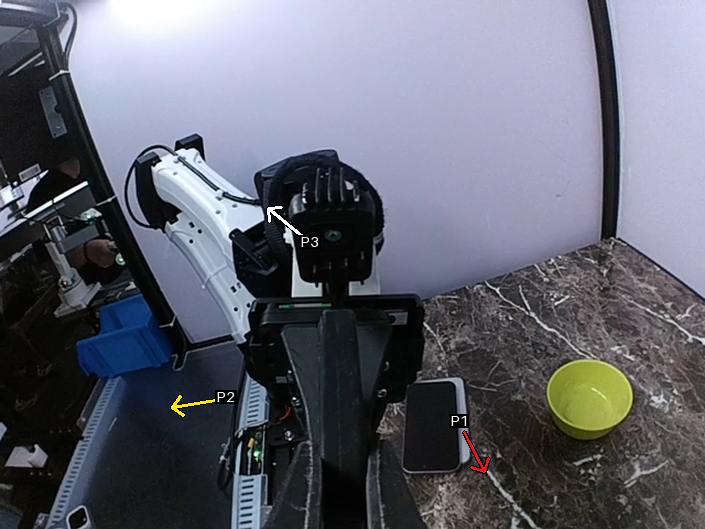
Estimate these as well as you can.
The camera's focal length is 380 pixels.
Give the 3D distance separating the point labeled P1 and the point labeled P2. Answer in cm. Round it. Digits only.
53
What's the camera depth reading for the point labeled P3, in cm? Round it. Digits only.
28
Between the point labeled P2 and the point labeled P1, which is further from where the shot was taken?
point labeled P2
